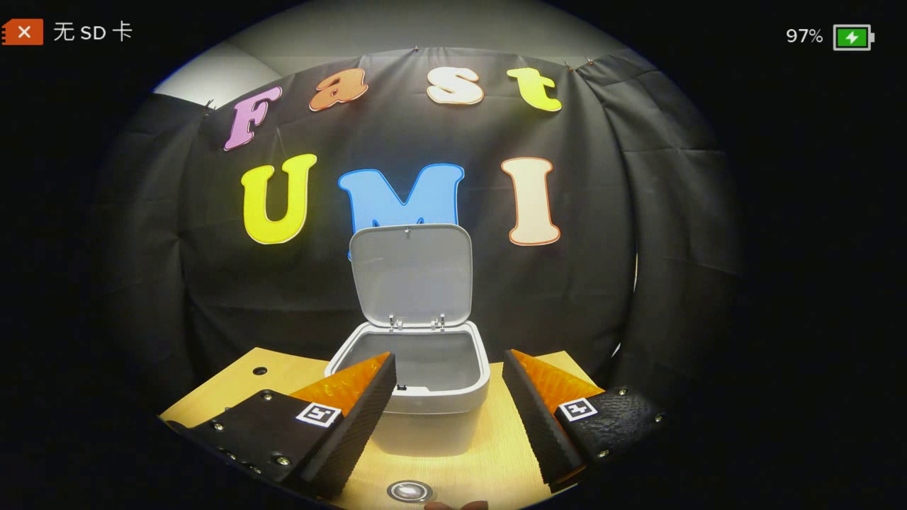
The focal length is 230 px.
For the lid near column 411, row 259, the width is 190mm.
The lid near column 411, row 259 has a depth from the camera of 346mm.
